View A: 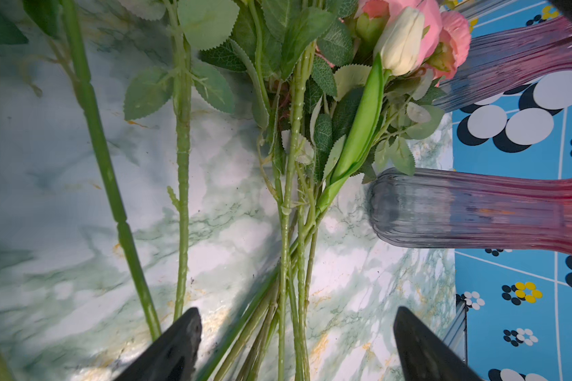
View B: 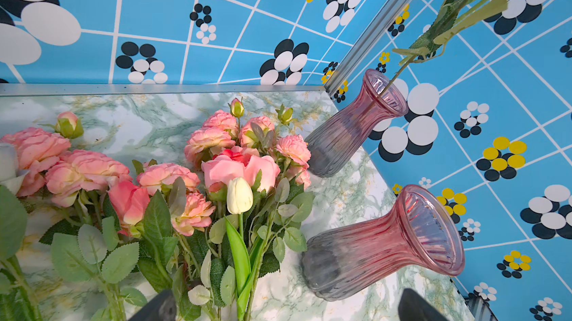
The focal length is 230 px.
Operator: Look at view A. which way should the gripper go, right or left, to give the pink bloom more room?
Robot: left
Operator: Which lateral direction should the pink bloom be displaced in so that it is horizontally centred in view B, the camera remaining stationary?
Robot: right
